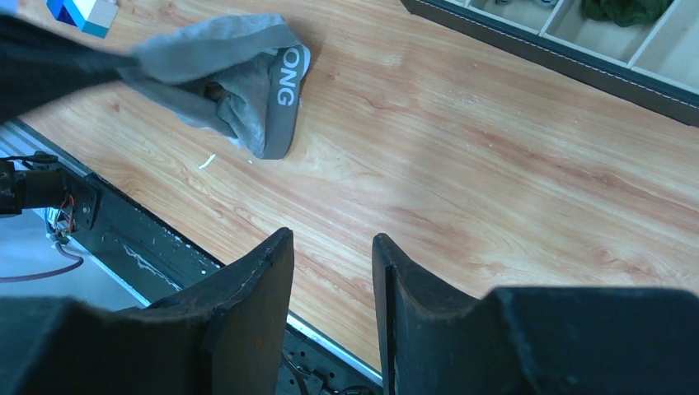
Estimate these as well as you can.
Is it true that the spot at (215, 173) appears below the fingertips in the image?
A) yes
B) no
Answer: B
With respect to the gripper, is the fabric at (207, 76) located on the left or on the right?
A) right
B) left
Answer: B
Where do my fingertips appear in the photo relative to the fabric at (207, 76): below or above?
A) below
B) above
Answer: A
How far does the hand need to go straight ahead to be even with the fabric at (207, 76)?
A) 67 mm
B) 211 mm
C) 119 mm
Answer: B
